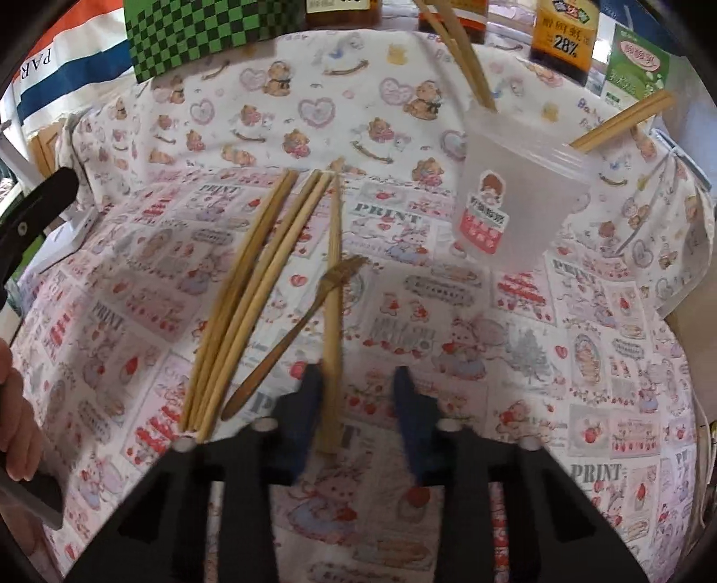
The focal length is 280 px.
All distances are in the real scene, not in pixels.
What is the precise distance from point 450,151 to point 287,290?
184 mm

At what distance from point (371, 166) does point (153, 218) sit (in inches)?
9.04

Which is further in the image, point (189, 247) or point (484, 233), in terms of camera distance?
point (189, 247)

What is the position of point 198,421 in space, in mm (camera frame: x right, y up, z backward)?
(-79, -59, -112)

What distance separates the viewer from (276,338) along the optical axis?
143 millimetres

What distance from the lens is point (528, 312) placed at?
0.16 metres

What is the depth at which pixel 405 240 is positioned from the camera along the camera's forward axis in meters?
0.19

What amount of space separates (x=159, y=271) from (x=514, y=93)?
0.31 metres

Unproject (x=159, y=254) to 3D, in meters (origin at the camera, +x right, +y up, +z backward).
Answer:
(-0.164, 0.040, -0.183)

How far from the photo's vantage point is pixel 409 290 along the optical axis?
0.539 ft

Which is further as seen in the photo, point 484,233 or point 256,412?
point 484,233

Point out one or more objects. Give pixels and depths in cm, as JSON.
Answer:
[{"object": "dark wooden fork", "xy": [291, 331], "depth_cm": 14.4}, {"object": "frosted plastic cup", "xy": [515, 197], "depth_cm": 12.9}]

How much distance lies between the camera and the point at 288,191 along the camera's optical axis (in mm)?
227

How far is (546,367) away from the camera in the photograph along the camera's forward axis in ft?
0.44

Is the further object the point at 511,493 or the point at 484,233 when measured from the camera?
the point at 484,233

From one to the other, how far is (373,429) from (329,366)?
0.04m

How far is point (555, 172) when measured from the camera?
101 millimetres

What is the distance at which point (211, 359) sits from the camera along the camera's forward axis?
0.13 meters
